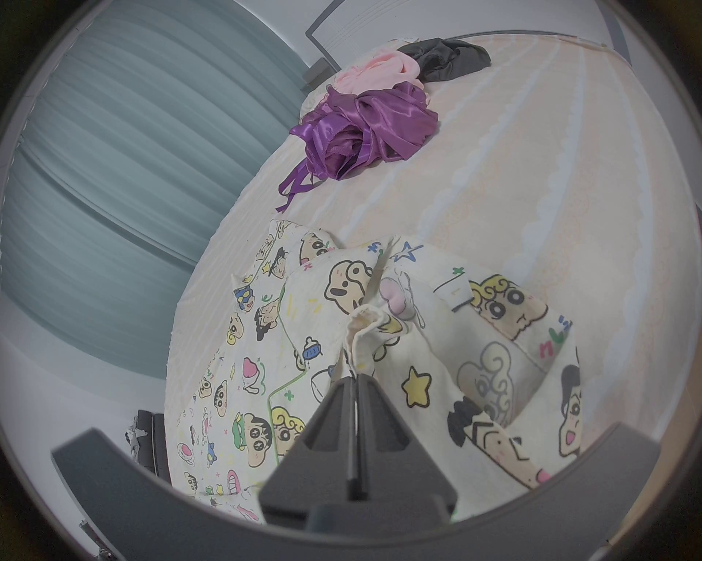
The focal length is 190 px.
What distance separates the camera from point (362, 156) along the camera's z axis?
0.209m

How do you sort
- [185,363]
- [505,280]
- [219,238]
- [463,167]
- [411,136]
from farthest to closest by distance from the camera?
[219,238], [185,363], [411,136], [463,167], [505,280]

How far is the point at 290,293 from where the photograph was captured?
15.0cm

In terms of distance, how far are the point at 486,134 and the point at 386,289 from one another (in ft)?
0.641

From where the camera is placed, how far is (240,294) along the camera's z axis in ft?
0.866

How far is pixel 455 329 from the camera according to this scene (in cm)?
8.9

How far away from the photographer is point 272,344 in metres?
0.185

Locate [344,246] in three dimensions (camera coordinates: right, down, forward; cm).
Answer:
(-0.6, -3.4, 18.8)

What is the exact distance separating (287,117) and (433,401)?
173.3cm

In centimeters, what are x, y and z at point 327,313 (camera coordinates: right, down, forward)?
(-1.7, 2.4, 13.6)

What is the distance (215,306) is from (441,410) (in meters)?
0.479

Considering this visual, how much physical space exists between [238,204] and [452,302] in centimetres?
100.2

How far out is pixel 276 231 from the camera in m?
0.294

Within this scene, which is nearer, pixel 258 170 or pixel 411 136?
pixel 411 136

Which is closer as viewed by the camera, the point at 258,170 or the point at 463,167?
the point at 463,167

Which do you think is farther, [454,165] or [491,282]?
[454,165]

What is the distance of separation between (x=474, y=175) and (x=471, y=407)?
0.170 meters

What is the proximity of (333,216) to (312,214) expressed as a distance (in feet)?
0.169

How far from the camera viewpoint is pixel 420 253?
0.416 feet

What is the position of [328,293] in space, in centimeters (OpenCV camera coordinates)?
(-1.6, 0.9, 13.8)

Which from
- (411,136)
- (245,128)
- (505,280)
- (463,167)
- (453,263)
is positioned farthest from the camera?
(245,128)

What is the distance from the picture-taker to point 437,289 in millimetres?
104

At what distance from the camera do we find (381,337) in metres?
0.110
